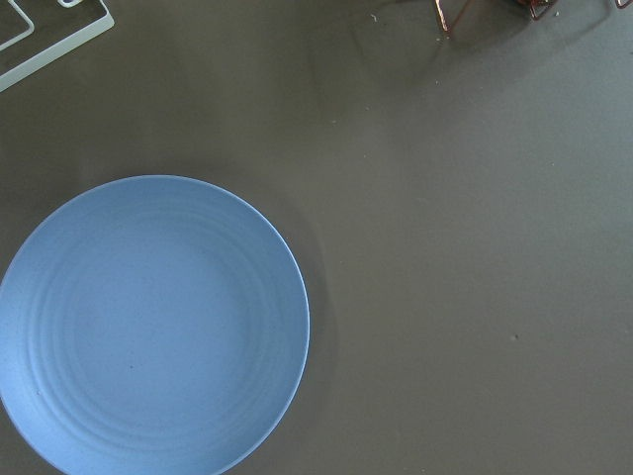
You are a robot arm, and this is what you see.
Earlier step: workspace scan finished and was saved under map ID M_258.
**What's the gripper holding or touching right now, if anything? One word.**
Nothing

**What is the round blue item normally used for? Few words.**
Serving or eating food

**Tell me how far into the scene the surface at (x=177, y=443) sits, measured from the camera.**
34.1cm

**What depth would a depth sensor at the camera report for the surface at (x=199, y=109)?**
39.0cm

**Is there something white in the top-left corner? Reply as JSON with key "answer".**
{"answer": "yes"}

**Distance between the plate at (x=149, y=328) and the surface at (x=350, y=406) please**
16.8cm

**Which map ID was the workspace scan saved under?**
M_258

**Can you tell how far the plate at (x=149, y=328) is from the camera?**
35.5cm

